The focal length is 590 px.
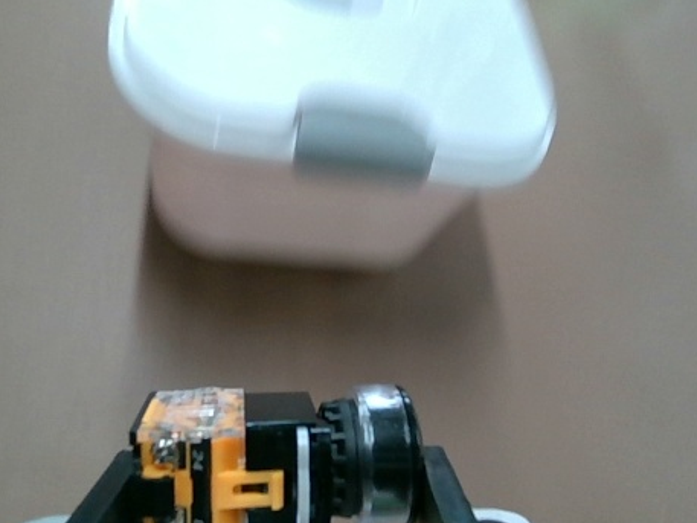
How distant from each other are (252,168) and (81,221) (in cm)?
17.1

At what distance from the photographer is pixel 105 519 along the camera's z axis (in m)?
0.123

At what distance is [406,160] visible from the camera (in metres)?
0.276

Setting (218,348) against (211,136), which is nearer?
(211,136)

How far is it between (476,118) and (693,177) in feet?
1.310

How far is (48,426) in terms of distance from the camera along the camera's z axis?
0.311 m

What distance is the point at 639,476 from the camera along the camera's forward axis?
0.406 metres

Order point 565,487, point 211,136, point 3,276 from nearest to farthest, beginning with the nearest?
1. point 211,136
2. point 3,276
3. point 565,487

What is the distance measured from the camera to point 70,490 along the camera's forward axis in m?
0.299

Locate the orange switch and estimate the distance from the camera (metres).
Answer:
(241, 482), 0.128 metres

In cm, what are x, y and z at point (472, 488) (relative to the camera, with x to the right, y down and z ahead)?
(7.5, 13.8, 36.5)

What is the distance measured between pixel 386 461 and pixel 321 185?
17.0 centimetres

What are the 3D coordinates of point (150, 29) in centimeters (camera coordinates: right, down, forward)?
(-9.5, -11.1, 27.6)

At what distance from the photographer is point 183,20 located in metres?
0.286

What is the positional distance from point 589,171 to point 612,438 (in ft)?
0.829

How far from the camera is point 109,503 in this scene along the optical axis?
0.414ft

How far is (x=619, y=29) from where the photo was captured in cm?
71.4

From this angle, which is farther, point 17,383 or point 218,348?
point 218,348
